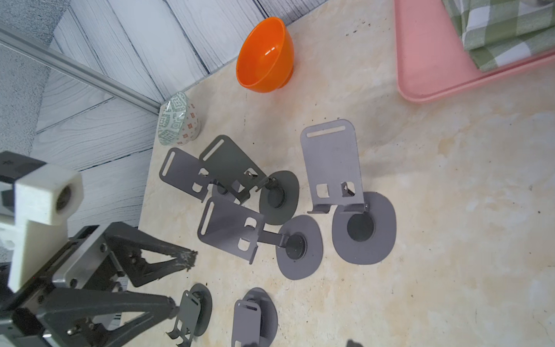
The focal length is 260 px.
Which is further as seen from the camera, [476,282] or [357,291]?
[357,291]

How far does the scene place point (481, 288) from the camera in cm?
21.1

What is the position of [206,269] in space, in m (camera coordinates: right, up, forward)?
(-0.131, -0.171, 0.486)

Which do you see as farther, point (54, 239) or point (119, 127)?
point (119, 127)

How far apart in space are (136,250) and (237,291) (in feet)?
0.683

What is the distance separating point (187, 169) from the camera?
1.480 feet

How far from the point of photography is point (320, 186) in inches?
10.59

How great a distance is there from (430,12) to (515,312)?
317mm

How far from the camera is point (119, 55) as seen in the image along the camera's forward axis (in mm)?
688

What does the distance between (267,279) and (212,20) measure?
18.67 inches

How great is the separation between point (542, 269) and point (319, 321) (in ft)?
0.752

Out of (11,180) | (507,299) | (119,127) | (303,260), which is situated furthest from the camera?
(119,127)

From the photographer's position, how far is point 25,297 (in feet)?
0.613

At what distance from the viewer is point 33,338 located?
18.3cm

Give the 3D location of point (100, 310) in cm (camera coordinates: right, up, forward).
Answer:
(-12.4, -9.1, 18.6)

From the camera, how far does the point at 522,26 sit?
23.4 centimetres

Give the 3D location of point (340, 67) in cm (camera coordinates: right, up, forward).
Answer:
(9.7, 14.6, 39.7)

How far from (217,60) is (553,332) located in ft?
2.265

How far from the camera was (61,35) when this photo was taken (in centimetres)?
65.9

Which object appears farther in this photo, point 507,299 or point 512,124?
point 512,124

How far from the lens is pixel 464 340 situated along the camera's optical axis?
208 millimetres

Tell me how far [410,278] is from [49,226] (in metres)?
0.315

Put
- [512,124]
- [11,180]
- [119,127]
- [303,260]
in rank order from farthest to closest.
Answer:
[119,127], [303,260], [512,124], [11,180]
